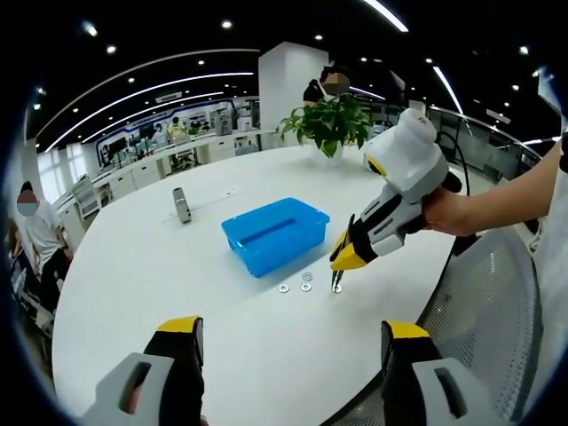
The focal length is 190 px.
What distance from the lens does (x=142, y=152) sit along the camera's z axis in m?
3.274

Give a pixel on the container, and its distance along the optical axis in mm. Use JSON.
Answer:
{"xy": [275, 232], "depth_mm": 383}

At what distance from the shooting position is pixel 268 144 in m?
3.184

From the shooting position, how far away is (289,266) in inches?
12.19

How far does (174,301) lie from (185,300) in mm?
21

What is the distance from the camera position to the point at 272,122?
9.220 ft

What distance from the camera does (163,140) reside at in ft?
11.228

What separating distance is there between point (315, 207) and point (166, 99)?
210.58 inches

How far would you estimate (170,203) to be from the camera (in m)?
0.547

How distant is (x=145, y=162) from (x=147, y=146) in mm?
2641

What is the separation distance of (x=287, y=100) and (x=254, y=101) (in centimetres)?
276.6

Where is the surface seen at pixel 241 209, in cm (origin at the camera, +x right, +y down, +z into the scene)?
(-13.7, -4.9, 48.0)

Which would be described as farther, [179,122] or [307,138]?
[179,122]

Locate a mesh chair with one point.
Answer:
(497,293)

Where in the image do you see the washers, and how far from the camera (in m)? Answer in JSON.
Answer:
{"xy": [306, 286], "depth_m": 0.275}

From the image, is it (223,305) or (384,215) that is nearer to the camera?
(384,215)

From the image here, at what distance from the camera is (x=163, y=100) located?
307.1 cm

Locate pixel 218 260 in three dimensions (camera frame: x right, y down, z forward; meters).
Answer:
(-0.139, 0.059, 0.324)

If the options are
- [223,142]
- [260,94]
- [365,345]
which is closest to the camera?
[365,345]

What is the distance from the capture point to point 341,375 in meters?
0.159
